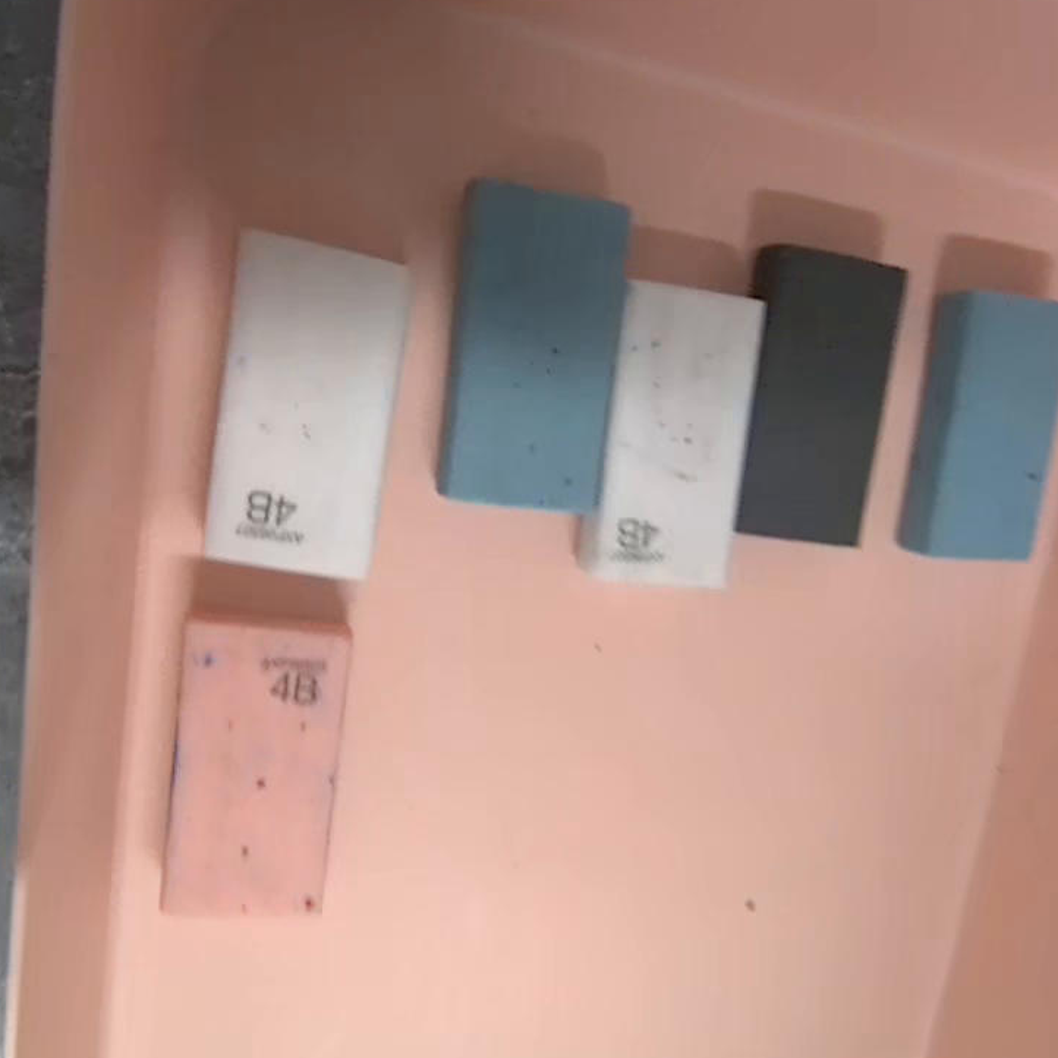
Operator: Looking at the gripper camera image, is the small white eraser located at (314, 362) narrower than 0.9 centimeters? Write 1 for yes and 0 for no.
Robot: 0
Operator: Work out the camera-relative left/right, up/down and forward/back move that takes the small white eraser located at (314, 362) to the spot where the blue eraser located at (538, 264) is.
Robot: 3 centimeters to the right / 1 centimeter up / 1 centimeter forward
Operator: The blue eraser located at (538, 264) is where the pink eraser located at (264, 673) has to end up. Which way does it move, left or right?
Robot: Right
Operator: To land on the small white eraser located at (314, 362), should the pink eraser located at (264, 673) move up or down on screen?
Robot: Up
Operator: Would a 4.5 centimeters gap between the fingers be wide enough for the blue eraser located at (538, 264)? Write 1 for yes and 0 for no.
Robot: 1
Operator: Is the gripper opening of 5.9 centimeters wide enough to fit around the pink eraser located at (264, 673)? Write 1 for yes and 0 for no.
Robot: 1
